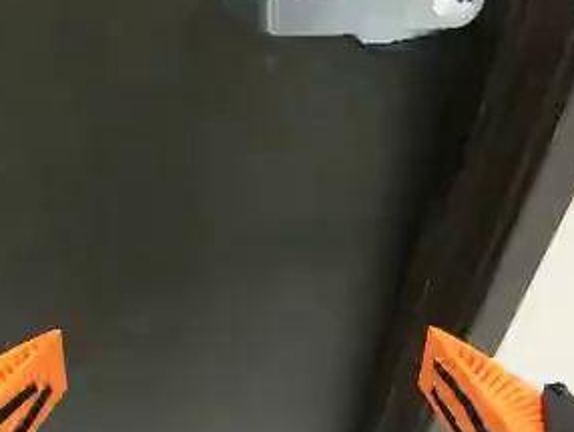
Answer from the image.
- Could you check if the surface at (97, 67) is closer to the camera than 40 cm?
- Yes
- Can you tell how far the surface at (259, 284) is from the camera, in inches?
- The camera is 17.7 in from the surface at (259, 284).
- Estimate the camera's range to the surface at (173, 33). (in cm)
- About 30.8 cm from the camera.
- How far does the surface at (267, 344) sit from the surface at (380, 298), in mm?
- About 126 mm, straight-line.
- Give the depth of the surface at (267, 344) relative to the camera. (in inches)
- Maybe 19.7 in.
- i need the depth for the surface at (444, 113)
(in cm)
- Maybe 40.1 cm.
